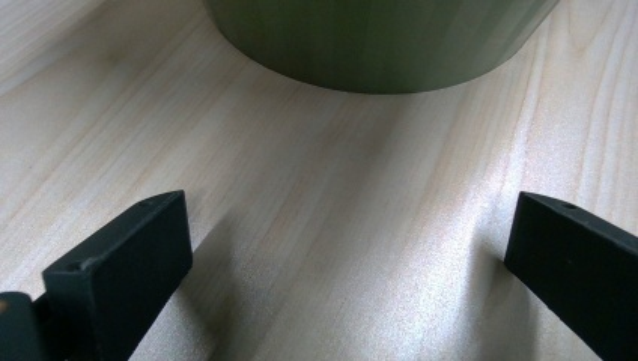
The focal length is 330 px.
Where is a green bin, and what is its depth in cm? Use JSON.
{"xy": [376, 41], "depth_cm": 10.3}
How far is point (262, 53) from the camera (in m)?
0.125
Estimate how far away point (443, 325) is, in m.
0.089
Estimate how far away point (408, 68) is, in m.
0.113
